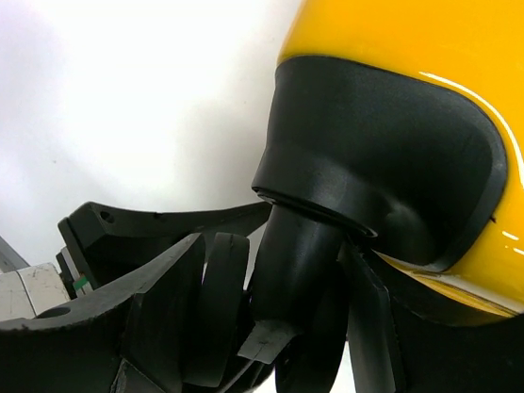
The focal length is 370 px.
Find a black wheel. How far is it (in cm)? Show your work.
Location: (220, 313)
Endpoints: (202, 385), (234, 233)
Span in pixels = √((234 - 202)² + (385 - 233)²) = 155 px
Real span ≈ 5.2 cm
Distance from the camera = focal length × real span / span in pixels = 370 × 5.2 / 155 = 12.4 cm
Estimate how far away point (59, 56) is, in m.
0.40
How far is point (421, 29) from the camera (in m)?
0.11
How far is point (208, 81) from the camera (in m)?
0.37
